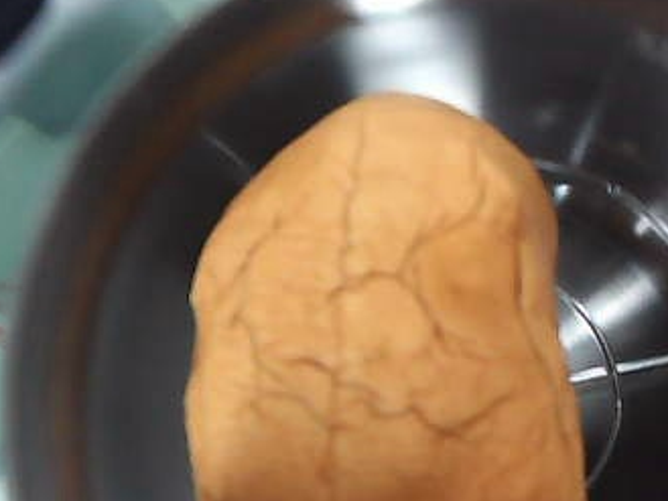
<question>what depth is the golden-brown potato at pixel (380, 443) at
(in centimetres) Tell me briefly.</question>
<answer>The golden-brown potato at pixel (380, 443) appears at a camera distance of 9.8 centimetres.</answer>
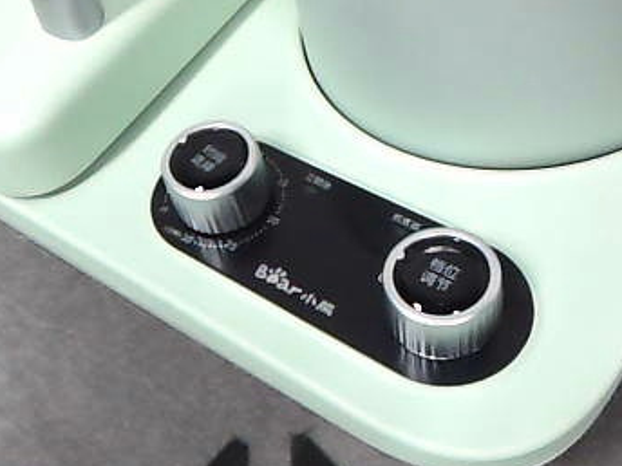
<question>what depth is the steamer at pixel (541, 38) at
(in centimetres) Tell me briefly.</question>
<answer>The steamer at pixel (541, 38) appears at a camera distance of 22.3 centimetres.</answer>
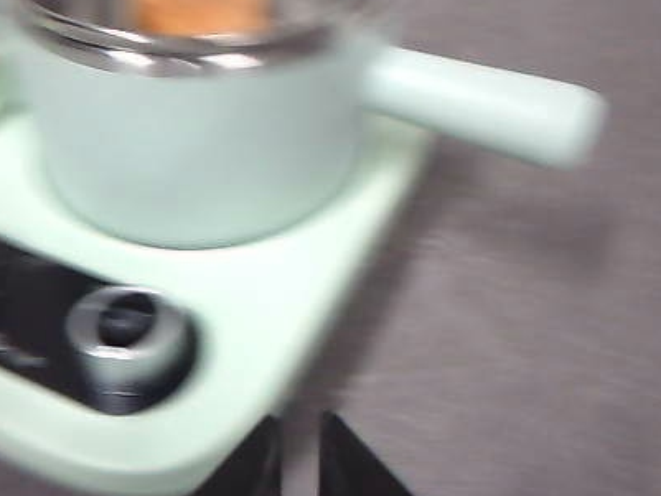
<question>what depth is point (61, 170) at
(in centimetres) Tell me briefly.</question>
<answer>Point (61, 170) appears at a camera distance of 29.1 centimetres.</answer>
